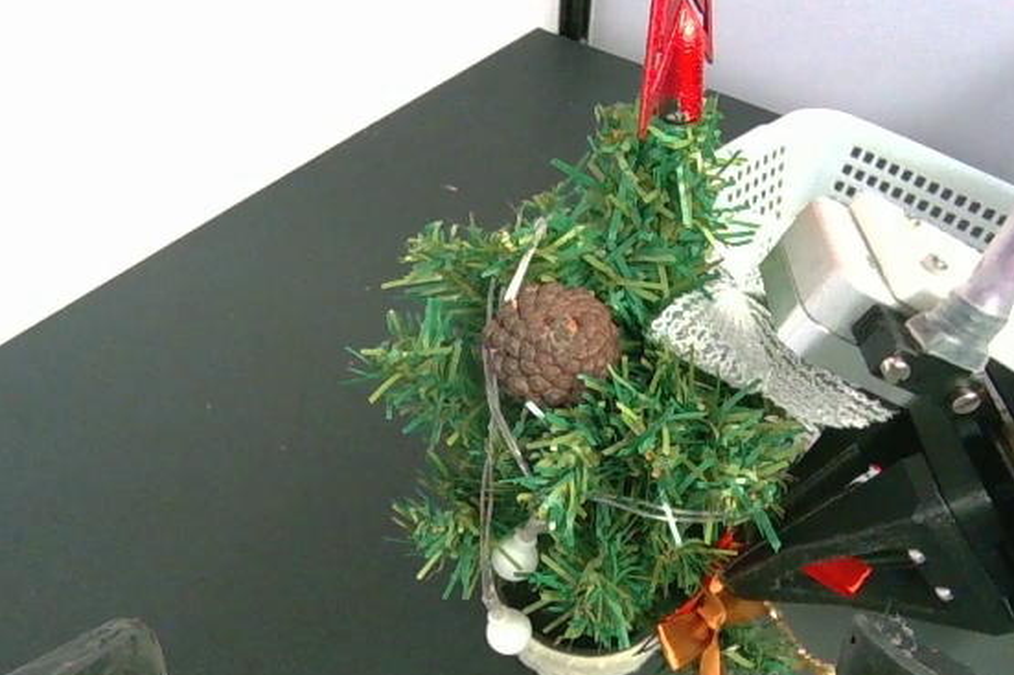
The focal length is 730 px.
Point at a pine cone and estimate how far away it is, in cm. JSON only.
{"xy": [558, 333], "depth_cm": 20.3}
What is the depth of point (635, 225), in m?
0.213
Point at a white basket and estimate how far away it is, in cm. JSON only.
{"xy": [816, 151], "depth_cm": 56.1}
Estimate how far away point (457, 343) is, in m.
0.226
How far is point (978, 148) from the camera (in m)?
0.704
